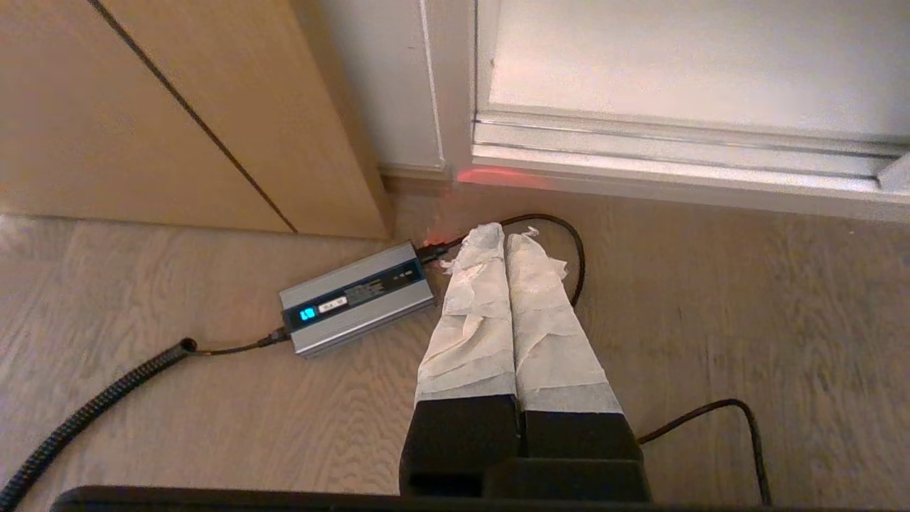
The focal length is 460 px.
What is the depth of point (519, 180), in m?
0.81
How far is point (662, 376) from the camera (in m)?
0.70
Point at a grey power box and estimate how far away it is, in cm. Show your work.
Location: (374, 290)
Endpoints: (286, 327), (423, 273)
Size in pixels = √((423 − 286)² + (327 − 273)²) = 147 px
Actual size ≈ 21.9 cm
Depth = focal length × actual size ÷ size in pixels = 460 × 21.9 ÷ 147 = 68.5 cm
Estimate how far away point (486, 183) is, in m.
0.82
